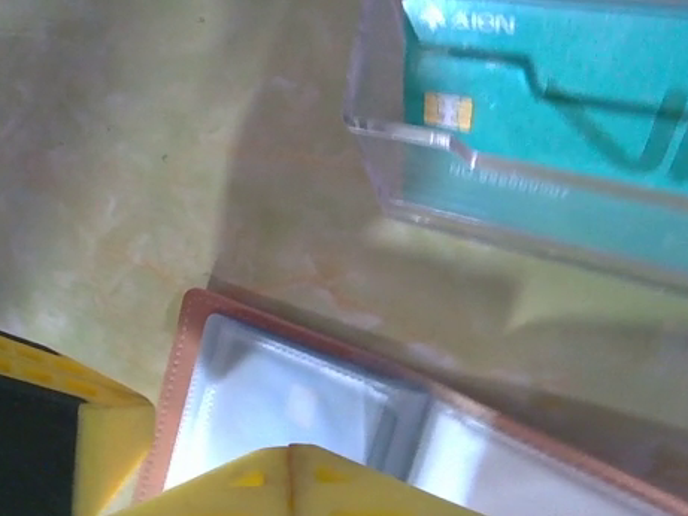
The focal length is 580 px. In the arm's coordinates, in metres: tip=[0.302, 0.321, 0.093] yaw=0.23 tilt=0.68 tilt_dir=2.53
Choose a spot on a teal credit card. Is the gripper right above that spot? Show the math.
Teal credit card: pixel (627, 91)
Where the gripper would land: (409, 398)
Error right in the picture ≈ 0.051 m
Error up in the picture ≈ 0.065 m
Picture right, in the arm's axes = (cos(yaw), sin(yaw)) = (cos(0.23), sin(0.23)) = (0.974, 0.228)
Picture up, in the arm's axes = (-sin(yaw), cos(yaw)) = (-0.228, 0.974)
Move = error right × picture right + error up × picture up = 0.051 × (0.974, 0.228) + 0.065 × (-0.228, 0.974) = (0.035, 0.075) m
Goal = tip + move = (0.302, 0.321) + (0.035, 0.075) = (0.337, 0.396) m
Length of the move = √(0.035² + 0.075²) = 0.083 m
Lined up (within 0.02 m)? 0.083 ≥ 0.02, so no
